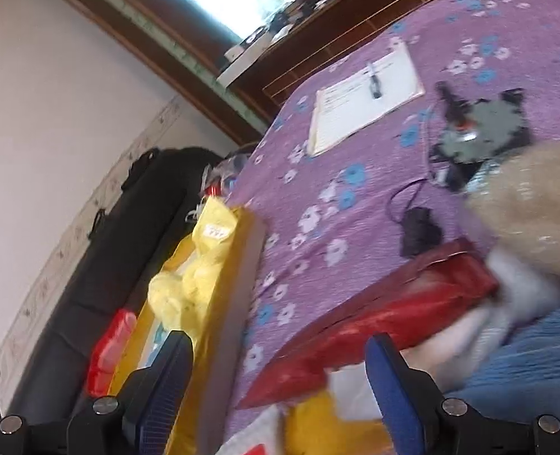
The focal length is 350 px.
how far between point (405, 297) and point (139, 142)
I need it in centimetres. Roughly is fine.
Around 173 centimetres.

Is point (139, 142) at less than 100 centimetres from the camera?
no

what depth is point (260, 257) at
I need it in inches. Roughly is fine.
Depth: 15 inches.

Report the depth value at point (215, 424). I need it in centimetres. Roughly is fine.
Maybe 24 centimetres.

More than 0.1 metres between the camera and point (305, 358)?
yes

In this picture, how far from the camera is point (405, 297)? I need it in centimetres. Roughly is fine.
It's roughly 14 centimetres from the lens.

